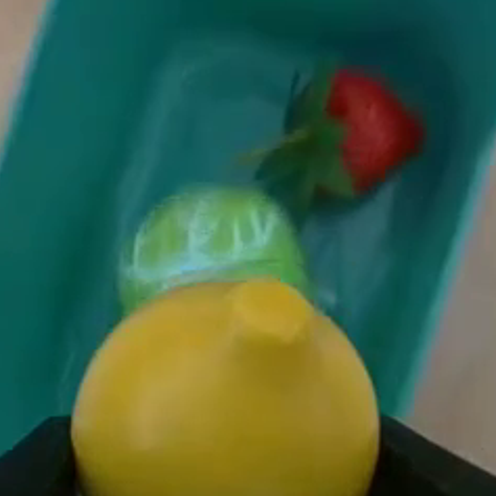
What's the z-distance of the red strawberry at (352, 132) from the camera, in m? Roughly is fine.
about 0.17 metres
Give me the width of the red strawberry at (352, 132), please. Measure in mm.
about 35 millimetres
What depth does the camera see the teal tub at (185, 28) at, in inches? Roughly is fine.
about 7 inches
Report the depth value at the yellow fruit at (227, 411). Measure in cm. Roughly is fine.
about 8 centimetres
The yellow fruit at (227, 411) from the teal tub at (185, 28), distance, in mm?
about 142 millimetres
